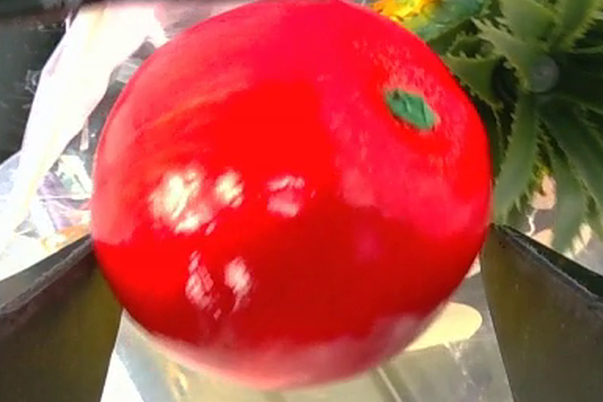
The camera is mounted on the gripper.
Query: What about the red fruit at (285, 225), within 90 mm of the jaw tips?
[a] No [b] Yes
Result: b
